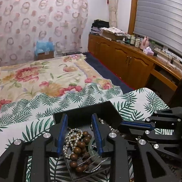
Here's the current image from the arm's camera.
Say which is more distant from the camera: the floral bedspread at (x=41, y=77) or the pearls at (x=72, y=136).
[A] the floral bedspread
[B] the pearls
[A] the floral bedspread
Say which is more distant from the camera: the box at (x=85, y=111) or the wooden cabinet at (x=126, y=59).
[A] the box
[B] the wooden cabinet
[B] the wooden cabinet
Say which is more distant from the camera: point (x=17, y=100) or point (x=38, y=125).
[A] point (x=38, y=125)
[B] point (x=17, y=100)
[B] point (x=17, y=100)
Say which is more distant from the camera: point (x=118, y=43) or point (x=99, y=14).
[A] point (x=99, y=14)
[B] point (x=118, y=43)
[A] point (x=99, y=14)
